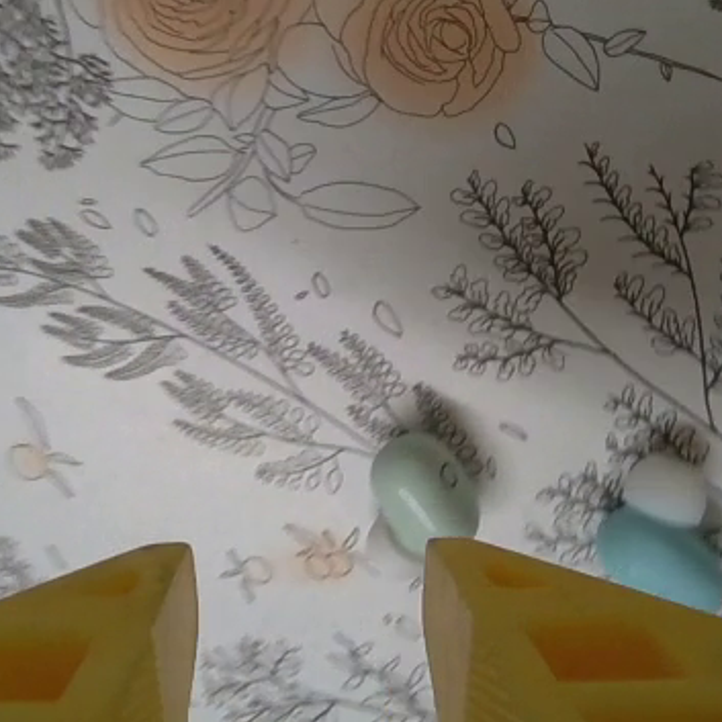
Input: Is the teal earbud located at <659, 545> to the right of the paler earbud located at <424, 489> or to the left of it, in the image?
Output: right
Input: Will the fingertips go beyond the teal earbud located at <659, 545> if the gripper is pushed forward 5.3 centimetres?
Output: yes
